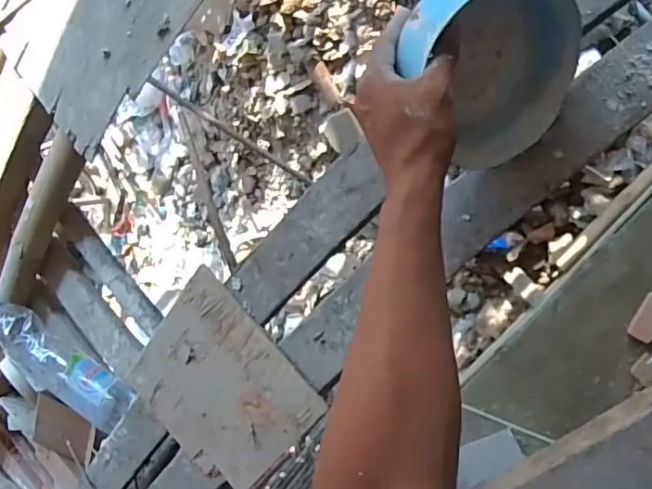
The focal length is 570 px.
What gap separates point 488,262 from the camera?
2400 mm

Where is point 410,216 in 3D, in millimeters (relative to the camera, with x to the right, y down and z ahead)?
(54, -18, 367)

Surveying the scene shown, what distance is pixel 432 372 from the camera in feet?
1.088

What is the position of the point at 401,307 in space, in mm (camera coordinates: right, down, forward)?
(46, 38, 346)

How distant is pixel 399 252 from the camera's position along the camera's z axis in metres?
0.361

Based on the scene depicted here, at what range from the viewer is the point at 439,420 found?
12.67 inches

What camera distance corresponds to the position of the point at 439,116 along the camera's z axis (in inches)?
14.75

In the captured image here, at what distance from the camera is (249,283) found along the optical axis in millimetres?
642

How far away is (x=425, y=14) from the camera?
392 millimetres

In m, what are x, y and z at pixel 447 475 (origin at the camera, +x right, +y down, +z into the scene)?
(0.067, 0.138, 0.317)

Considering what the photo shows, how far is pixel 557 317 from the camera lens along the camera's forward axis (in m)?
2.229

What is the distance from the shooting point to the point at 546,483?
0.535m
